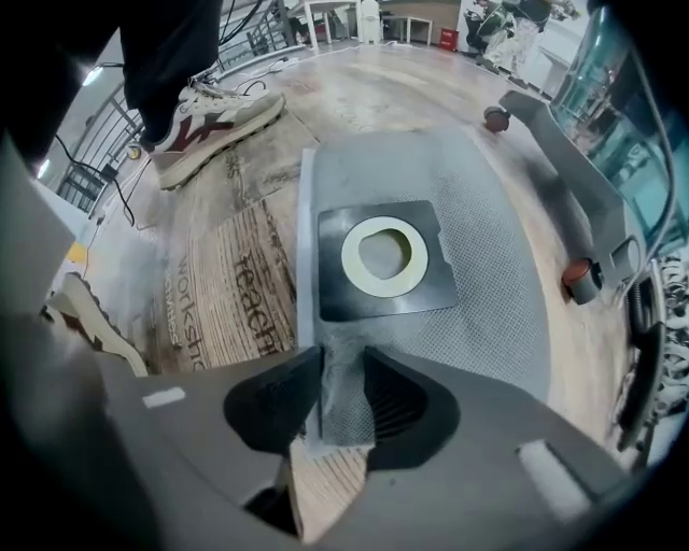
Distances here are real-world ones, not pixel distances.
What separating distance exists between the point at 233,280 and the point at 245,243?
40mm

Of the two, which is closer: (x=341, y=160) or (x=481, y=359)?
(x=481, y=359)

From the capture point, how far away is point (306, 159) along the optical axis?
0.584 feet

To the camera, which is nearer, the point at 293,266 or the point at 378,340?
the point at 378,340

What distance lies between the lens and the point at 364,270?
0.396 ft

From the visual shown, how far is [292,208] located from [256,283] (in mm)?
84

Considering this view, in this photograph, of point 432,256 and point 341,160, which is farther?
point 341,160

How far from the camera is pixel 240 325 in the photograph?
132mm

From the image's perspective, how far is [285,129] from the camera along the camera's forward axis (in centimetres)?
21.5

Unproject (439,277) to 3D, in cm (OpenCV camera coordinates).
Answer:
(7.3, 0.6, 11.3)

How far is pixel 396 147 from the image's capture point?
0.143 m

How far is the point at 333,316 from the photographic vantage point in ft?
0.384

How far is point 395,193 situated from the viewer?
133 mm

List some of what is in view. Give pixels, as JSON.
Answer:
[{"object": "flat dust bag", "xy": [501, 285]}]

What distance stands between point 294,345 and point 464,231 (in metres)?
0.172

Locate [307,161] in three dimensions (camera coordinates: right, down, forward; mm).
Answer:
(-45, -131, 176)

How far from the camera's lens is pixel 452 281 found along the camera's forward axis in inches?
4.39

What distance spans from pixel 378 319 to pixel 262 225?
0.145 m
